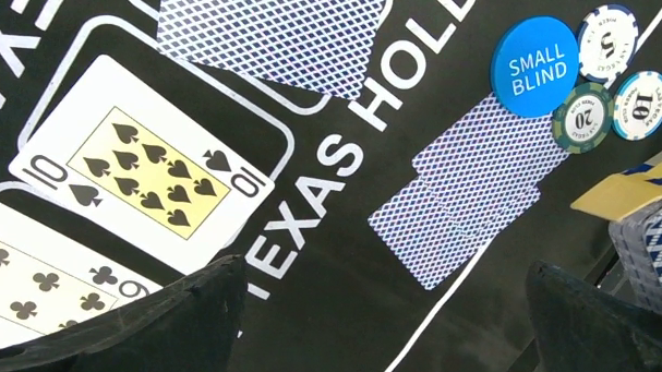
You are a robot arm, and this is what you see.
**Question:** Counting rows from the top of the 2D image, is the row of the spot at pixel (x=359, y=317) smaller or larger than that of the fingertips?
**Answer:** Larger.

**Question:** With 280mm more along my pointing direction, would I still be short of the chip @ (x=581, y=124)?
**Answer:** No.

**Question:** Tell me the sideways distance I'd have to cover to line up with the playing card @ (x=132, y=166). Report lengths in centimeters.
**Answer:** Left: 10.9cm.

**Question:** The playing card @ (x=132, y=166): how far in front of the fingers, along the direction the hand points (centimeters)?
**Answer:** 6.2cm.

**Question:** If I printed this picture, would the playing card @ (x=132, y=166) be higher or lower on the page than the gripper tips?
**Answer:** Higher.

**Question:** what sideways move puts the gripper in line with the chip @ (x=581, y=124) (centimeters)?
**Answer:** Right: 10.9cm.

